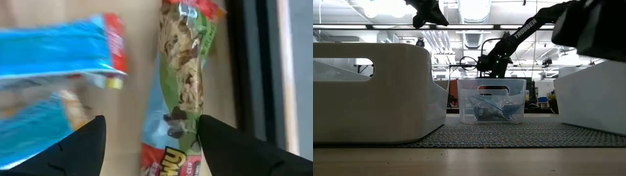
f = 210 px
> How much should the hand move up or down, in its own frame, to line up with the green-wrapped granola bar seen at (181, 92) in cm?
up 1.7 centimeters
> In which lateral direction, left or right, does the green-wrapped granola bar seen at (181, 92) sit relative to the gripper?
right
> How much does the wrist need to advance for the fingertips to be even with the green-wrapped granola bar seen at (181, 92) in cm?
0.5 centimeters
